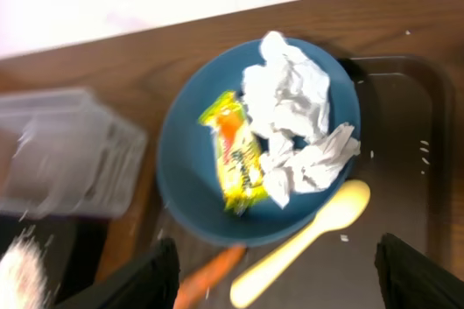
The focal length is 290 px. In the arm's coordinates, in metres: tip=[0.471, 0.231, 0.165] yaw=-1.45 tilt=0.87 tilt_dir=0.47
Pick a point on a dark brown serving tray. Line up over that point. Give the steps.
Dark brown serving tray: pixel (328, 285)
Where the gripper would land: (347, 265)
Offset right in the picture ~ -0.017 m
Offset up in the picture ~ -0.016 m
Picture right, in the arm's axes = (cos(yaw), sin(yaw)) = (cos(-1.45), sin(-1.45)) = (0.121, -0.993)
Picture up, in the arm's axes = (-sin(yaw), cos(yaw)) = (0.993, 0.121)
Move = offset right * picture right + offset up * picture up = -0.017 * (0.121, -0.993) + (-0.016) * (0.993, 0.121) = (-0.018, 0.015) m
Goal = tip + move = (0.471, 0.231) + (-0.018, 0.015) = (0.453, 0.246) m
Distance to move = sqrt((-0.018)**2 + 0.015**2) = 0.023 m
Already lined up (within 0.02 m)? 0.023 >= 0.02, so no
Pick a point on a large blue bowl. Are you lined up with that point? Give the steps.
Large blue bowl: pixel (188, 182)
Where the gripper would land: (347, 265)
Offset right in the picture ~ -0.150 m
Offset up in the picture ~ 0.079 m
Picture right, in the arm's axes = (cos(yaw), sin(yaw)) = (cos(-1.45), sin(-1.45)) = (0.121, -0.993)
Picture up, in the arm's axes = (-sin(yaw), cos(yaw)) = (0.993, 0.121)
Move = offset right * picture right + offset up * picture up = -0.150 * (0.121, -0.993) + 0.079 * (0.993, 0.121) = (0.060, 0.159) m
Goal = tip + move = (0.471, 0.231) + (0.060, 0.159) = (0.531, 0.390) m
Distance to move = sqrt(0.060**2 + 0.159**2) = 0.170 m
Lined up (within 0.02 m)? 0.170 >= 0.02, so no
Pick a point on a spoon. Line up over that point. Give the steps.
Spoon: pixel (341, 210)
Where the gripper would land: (347, 265)
Offset right in the picture ~ -0.001 m
Offset up in the picture ~ 0.045 m
Picture right, in the arm's axes = (cos(yaw), sin(yaw)) = (cos(-1.45), sin(-1.45)) = (0.121, -0.993)
Picture up, in the arm's axes = (-sin(yaw), cos(yaw)) = (0.993, 0.121)
Move = offset right * picture right + offset up * picture up = -0.001 * (0.121, -0.993) + 0.045 * (0.993, 0.121) = (0.045, 0.006) m
Goal = tip + move = (0.471, 0.231) + (0.045, 0.006) = (0.516, 0.237) m
Distance to move = sqrt(0.045**2 + 0.006**2) = 0.045 m
Already lined up (within 0.02 m)? 0.045 >= 0.02, so no
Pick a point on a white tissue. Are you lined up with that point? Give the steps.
White tissue: pixel (285, 86)
Where the gripper would land: (347, 265)
Offset right in the picture ~ -0.034 m
Offset up in the picture ~ 0.150 m
Picture right, in the arm's axes = (cos(yaw), sin(yaw)) = (cos(-1.45), sin(-1.45)) = (0.121, -0.993)
Picture up, in the arm's axes = (-sin(yaw), cos(yaw)) = (0.993, 0.121)
Move = offset right * picture right + offset up * picture up = -0.034 * (0.121, -0.993) + 0.150 * (0.993, 0.121) = (0.145, 0.052) m
Goal = tip + move = (0.471, 0.231) + (0.145, 0.052) = (0.616, 0.283) m
Distance to move = sqrt(0.145**2 + 0.052**2) = 0.154 m
Lined up (within 0.02 m)? 0.154 >= 0.02, so no
